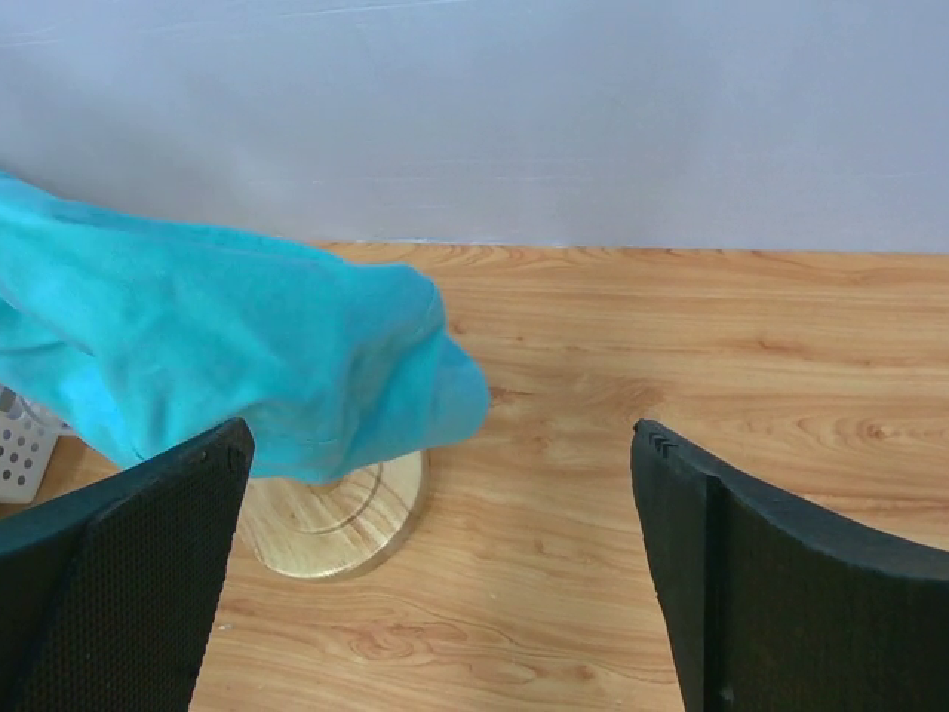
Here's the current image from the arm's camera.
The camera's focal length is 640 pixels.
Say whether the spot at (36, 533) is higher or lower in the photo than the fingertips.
Lower.
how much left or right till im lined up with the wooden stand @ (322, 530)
3.9 in left.
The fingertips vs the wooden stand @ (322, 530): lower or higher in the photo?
Higher.
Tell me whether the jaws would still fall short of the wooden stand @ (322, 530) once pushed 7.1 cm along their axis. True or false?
True.
